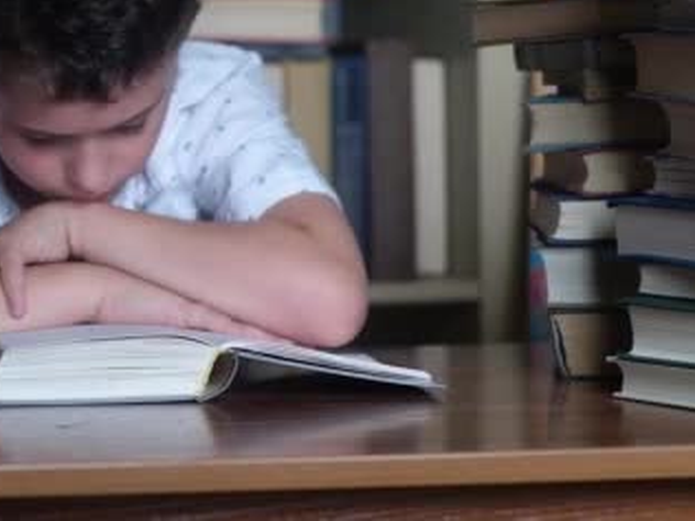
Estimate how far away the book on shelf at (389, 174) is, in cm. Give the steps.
Edges: (389, 38), (389, 281)
Real size ≈ 23.9 cm
Apparent size = 281 − 38 = 243 px
Focal length ≈ 3190 px
Depth = focal length × real size / apparent size = 3190 × 23.9 / 243 = 313.7 cm
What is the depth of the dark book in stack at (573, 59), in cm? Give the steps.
Edges: (516, 64), (634, 54)
Real size ≈ 7.4 cm
Apparent size = √((634 − 516)² + (64 − 54)²) = 118 px
Depth = focal length × real size / apparent size = 3190 × 7.4 / 118 = 200.1 cm
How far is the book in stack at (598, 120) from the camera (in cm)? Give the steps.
Edges: (528, 123), (666, 123)
Real size ≈ 8.5 cm
Apparent size = 666 − 528 = 138 px
Depth = focal length × real size / apparent size = 3190 × 8.5 / 138 = 196.5 cm
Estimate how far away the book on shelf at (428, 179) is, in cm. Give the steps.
Edges: (428, 58), (432, 276)
Real size ≈ 21.9 cm
Apparent size = √((432 − 428)² + (276 − 58)²) = 218 px
Depth = focal length × real size / apparent size = 3190 × 21.9 / 218 = 320.5 cm
